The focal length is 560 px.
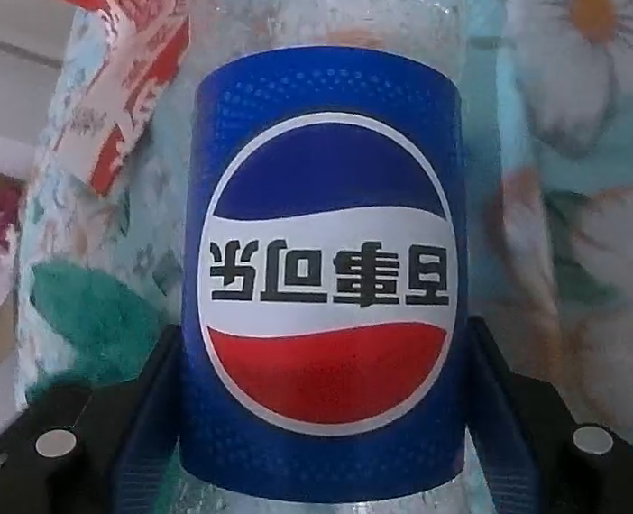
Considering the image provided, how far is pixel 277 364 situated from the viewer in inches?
3.36

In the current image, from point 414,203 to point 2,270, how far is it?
142.6 cm

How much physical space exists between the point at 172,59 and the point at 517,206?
21.8 centimetres

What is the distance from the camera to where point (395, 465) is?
0.09 meters

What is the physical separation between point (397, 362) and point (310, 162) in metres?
0.04

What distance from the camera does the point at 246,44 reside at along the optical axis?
0.340 feet

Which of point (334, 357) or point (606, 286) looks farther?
point (606, 286)

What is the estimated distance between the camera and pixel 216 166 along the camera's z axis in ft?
0.31

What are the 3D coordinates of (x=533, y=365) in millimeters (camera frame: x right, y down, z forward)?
(47, 25, 114)

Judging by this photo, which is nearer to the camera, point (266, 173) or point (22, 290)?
point (266, 173)

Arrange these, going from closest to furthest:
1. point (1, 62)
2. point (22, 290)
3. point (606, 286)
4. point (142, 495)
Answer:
point (142, 495) < point (606, 286) < point (22, 290) < point (1, 62)

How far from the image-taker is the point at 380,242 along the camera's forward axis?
0.09m

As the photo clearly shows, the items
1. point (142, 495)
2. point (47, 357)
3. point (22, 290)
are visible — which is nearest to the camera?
point (142, 495)

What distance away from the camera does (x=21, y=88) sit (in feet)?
4.17

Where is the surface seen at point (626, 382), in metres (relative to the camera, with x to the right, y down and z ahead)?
(0.063, 0.027, 0.099)

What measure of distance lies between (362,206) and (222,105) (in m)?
0.03

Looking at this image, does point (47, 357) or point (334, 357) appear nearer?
point (334, 357)

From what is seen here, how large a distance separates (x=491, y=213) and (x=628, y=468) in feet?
0.23

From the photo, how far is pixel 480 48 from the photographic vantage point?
13.4cm

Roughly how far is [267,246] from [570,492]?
61mm

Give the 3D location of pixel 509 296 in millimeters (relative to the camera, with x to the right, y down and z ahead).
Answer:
(44, 9, 121)

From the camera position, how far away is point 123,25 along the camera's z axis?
366 mm

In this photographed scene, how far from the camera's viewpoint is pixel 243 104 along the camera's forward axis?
94 millimetres
